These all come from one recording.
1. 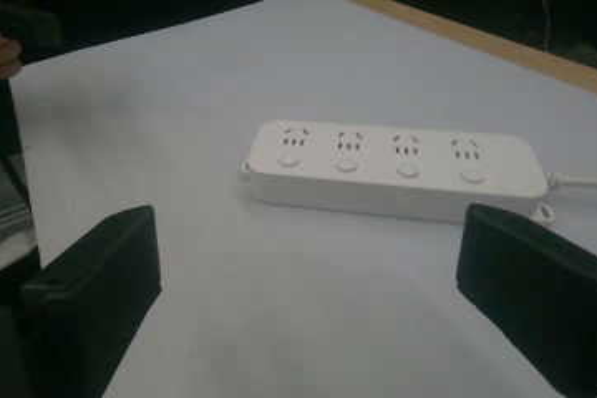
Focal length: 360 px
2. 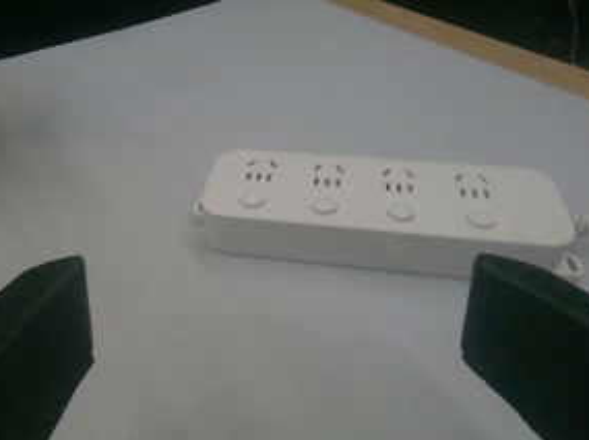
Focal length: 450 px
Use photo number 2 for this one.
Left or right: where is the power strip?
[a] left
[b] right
[b] right
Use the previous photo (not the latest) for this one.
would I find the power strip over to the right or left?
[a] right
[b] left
[a] right
